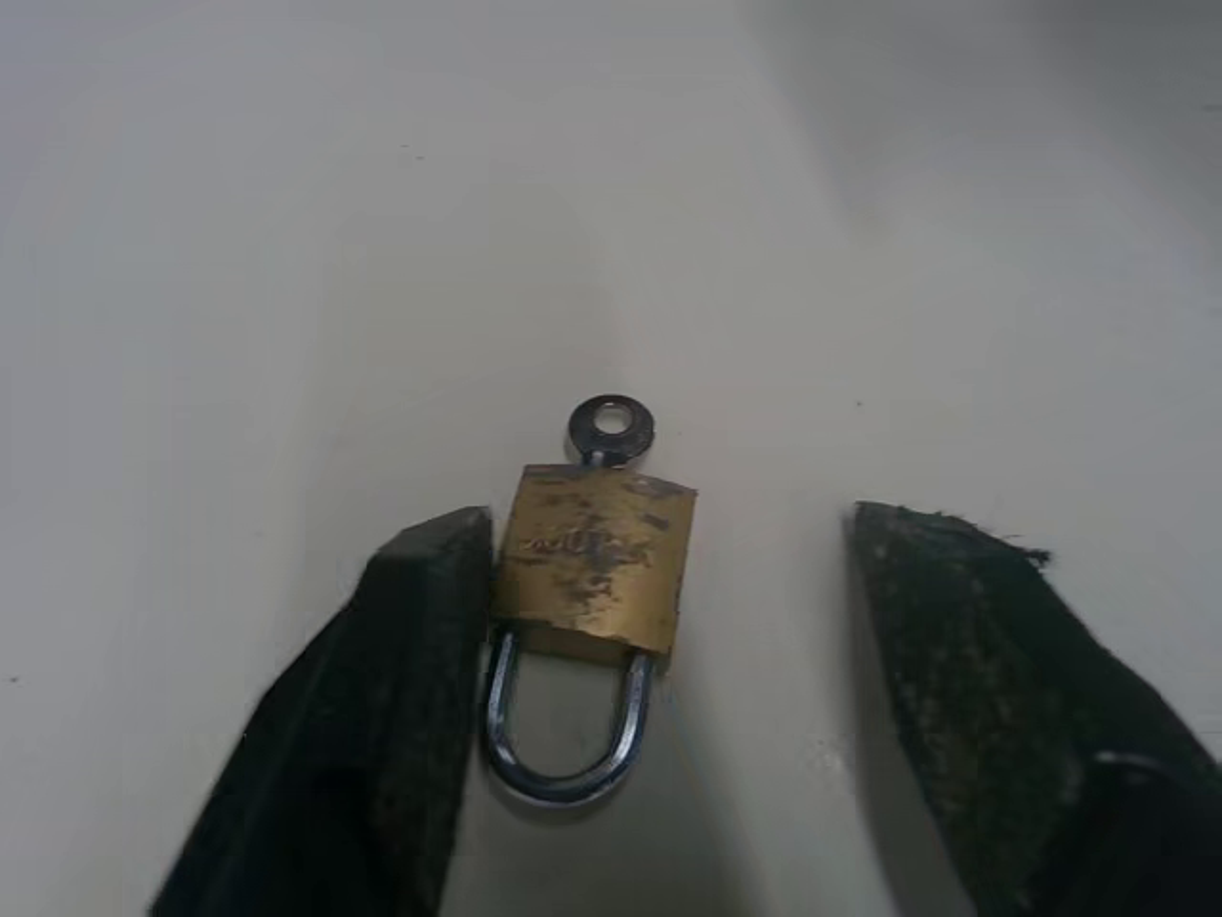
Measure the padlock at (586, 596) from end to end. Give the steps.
Actual size ≈ 5.6 cm
Edges: (555, 807), (617, 396)
Size in pixels = √((617 − 555)² + (807 − 396)²) = 416 px
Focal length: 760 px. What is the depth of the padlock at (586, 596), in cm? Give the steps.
Depth = focal length × actual size / size in pixels = 760 × 5.6 / 416 = 10.2 cm
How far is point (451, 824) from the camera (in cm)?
8.1
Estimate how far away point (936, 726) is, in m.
0.080
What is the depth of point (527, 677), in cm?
9.6
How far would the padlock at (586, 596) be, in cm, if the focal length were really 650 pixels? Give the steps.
Depth = focal length × actual size / size in pixels = 650 × 5.6 / 416 = 8.7 cm
